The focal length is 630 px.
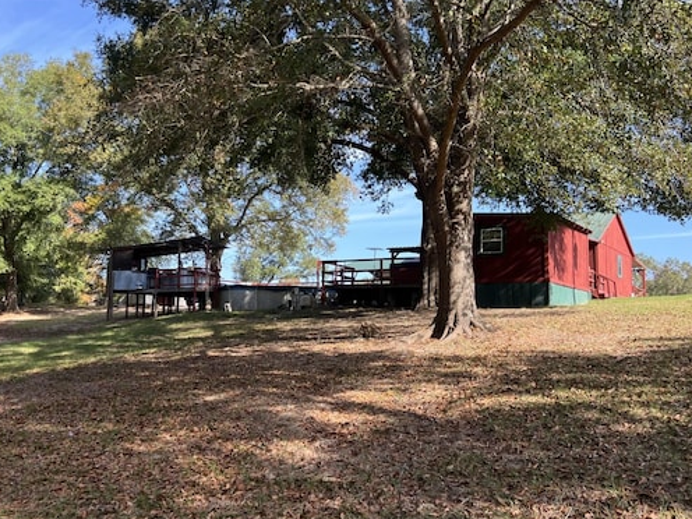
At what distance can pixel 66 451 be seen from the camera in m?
6.66

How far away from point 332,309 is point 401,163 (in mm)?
6417

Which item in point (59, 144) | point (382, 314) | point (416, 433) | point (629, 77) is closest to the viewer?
point (416, 433)

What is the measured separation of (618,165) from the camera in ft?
45.4

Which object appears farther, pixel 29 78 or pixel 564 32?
pixel 29 78

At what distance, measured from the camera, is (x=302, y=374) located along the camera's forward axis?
9657mm

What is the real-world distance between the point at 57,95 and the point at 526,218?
24648 mm

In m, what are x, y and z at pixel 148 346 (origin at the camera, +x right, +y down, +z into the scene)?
(-4.91, 2.17, 15.37)

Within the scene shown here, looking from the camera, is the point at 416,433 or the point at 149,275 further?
the point at 149,275

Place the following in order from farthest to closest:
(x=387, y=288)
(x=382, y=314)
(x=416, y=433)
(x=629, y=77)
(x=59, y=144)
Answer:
(x=59, y=144) > (x=387, y=288) > (x=382, y=314) > (x=629, y=77) > (x=416, y=433)

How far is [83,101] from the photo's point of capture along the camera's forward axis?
100 feet

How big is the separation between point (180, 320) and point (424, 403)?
1587cm

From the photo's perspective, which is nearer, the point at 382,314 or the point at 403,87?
the point at 403,87

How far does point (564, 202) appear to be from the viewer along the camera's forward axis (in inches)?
678

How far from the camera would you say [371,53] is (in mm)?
12266

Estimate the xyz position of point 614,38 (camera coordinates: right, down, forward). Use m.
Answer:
(3.59, -2.96, 8.49)

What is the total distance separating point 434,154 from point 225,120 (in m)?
3.81

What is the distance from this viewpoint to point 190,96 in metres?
9.55

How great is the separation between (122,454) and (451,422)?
3.44 metres

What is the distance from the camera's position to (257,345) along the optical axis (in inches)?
542

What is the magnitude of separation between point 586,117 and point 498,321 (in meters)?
5.19

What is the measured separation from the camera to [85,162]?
2950 cm

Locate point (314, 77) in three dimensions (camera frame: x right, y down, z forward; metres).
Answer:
(-0.51, -2.97, 10.10)
